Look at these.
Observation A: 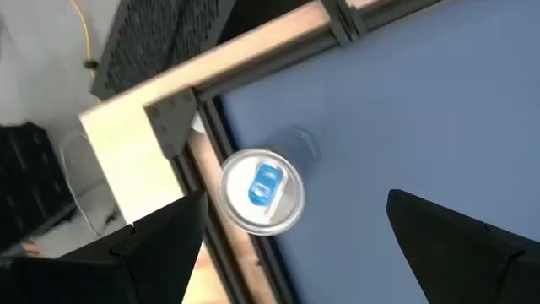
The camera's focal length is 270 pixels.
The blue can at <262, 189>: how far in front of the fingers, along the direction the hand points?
~51 mm
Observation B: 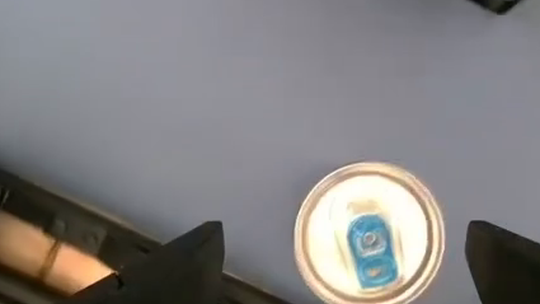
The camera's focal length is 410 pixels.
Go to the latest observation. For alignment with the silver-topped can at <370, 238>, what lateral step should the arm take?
right 32 mm
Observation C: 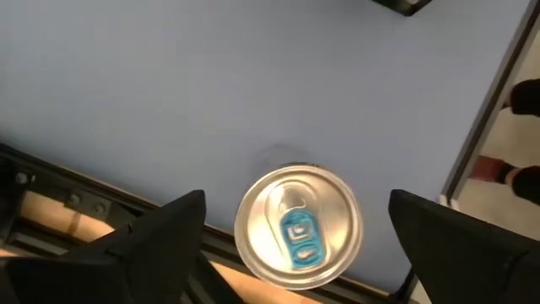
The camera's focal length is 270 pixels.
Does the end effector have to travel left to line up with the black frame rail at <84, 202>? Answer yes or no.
yes
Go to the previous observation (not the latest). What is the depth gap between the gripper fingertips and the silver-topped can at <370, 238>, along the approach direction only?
~148 mm
